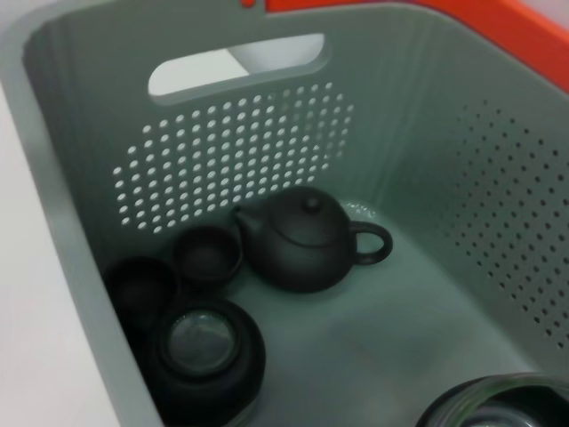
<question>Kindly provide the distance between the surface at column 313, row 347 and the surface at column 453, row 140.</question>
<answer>0.165 m.</answer>
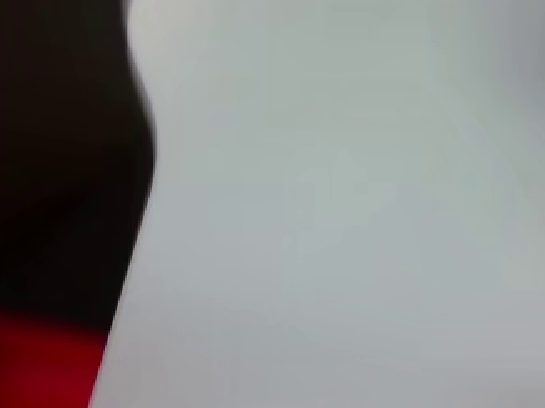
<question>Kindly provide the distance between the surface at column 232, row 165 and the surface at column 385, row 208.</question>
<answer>0.051 m.</answer>
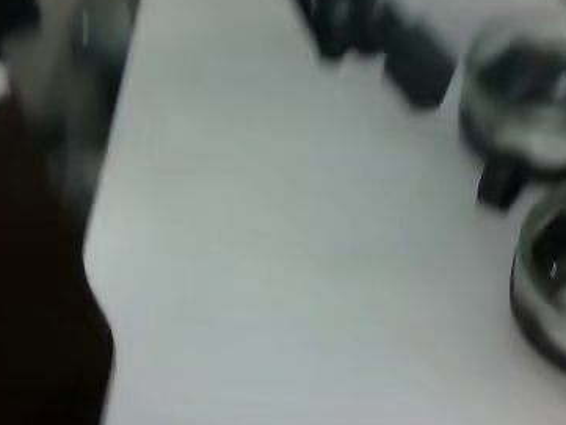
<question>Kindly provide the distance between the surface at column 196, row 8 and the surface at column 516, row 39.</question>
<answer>0.170 m.</answer>
